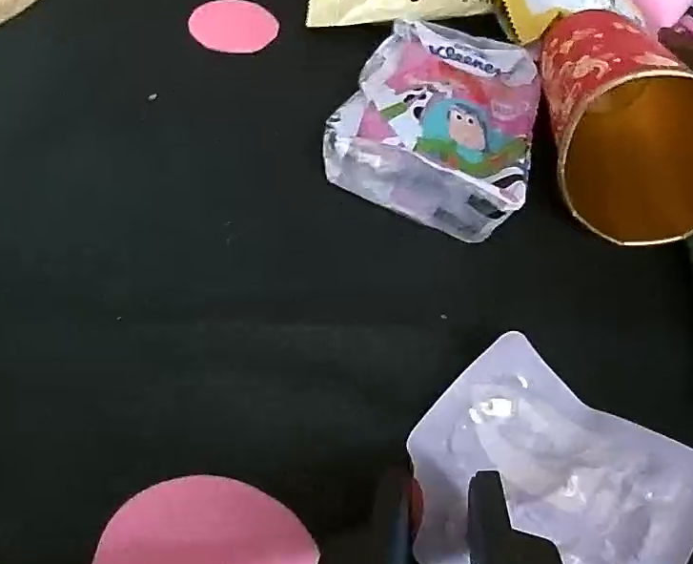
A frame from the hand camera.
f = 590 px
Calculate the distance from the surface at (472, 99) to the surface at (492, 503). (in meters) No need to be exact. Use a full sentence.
Measured point to point, the surface at (472, 99) and the surface at (492, 503) are 0.15 m apart.
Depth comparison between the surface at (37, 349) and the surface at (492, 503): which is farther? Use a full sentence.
Between the surface at (492, 503) and the surface at (37, 349), the one that lies farther from the camera is the surface at (37, 349).
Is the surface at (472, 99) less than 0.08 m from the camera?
no
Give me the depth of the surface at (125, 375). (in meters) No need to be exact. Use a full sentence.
The depth of the surface at (125, 375) is 0.13 m.
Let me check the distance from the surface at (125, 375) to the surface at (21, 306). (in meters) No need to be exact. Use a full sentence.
Measured point to point, the surface at (125, 375) and the surface at (21, 306) are 0.04 m apart.
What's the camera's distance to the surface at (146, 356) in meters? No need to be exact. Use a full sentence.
The image puts the surface at (146, 356) at a depth of 0.13 m.
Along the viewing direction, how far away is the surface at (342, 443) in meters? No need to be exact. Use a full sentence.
The range from the camera to the surface at (342, 443) is 0.13 m.
